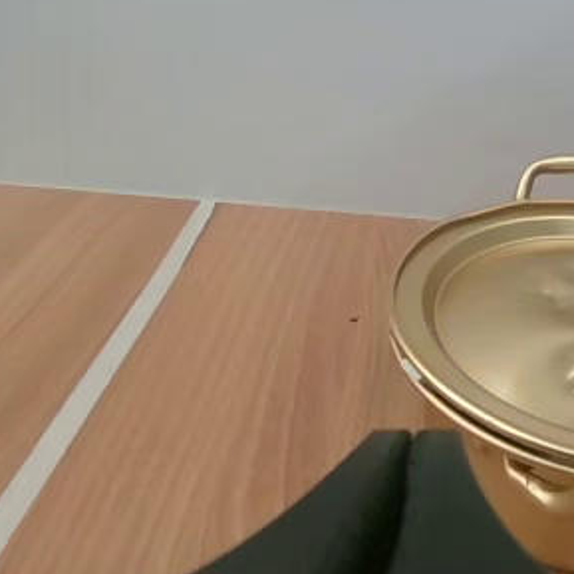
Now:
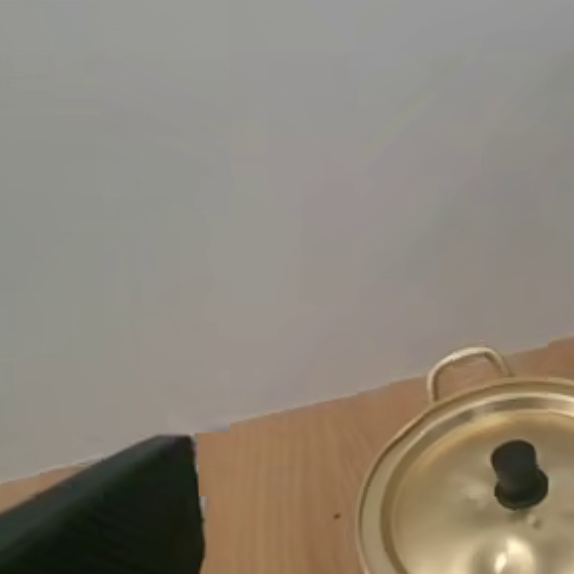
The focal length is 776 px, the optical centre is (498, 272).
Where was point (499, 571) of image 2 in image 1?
[568, 377]
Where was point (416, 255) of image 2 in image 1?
[539, 64]
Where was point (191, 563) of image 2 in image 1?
on the gripper
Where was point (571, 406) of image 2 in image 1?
out of view
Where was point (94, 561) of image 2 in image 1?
on the gripper
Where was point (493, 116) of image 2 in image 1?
out of view
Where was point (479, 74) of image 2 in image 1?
out of view
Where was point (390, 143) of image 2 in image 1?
out of view
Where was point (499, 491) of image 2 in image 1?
out of view
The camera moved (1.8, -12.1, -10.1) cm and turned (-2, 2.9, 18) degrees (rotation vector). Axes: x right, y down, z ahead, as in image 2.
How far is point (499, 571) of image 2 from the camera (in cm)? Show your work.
In image 1: (568, 377)
Lens distortion: small
Without the rotation = (568, 377) rotated by (2, -2.9, -18) degrees = (554, 329)
Parallax in y = 329 - 571 = -242 px
Pixels from centre = 329 - 272 = 57 px
Depth = (focal length · move down - pixels from centre · move ahead) / parallax = (776 · (-12.1) - 57 · (-10.1)) / (-242) = (-9389.6 - (-575.7)) / (-242) = -8813.9 / (-242) = 36.4 cm
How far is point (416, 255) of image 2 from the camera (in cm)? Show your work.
In image 1: (539, 64)
Lens distortion: small
Without the rotation = (539, 64) rotated by (2, -2.9, -18) degrees = (429, 39)
Parallax in y = 39 - 255 = -216 px
Pixels from centre = 39 - 272 = -233 px
Depth = (focal length · move down - pixels from centre · move ahead) / parallax = (776 · (-12.1) - (-233) · (-10.1)) / (-216) = (-9389.6 - 2353.3) / (-216) = -11742.9 / (-216) = 54.4 cm
